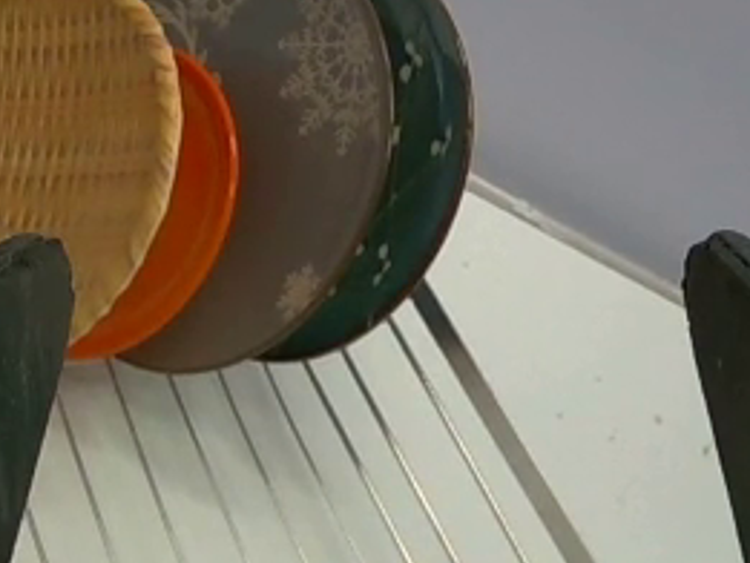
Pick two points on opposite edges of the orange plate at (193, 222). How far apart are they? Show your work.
True size ~ 11.9 cm
Edges: (130, 347), (220, 86)
Apparent size = sqrt((220 - 130)**2 + (347 - 86)**2) = 276 px
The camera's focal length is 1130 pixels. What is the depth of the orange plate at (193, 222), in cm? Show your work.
Depth = focal length * true size / apparent size = 1130 * 11.9 / 276 = 48.7 cm
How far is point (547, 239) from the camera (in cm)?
89.6
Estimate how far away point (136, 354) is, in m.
0.51
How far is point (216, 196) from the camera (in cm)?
48.1
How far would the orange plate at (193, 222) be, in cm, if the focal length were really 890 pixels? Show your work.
Depth = focal length * true size / apparent size = 890 * 11.9 / 276 = 38.4 cm
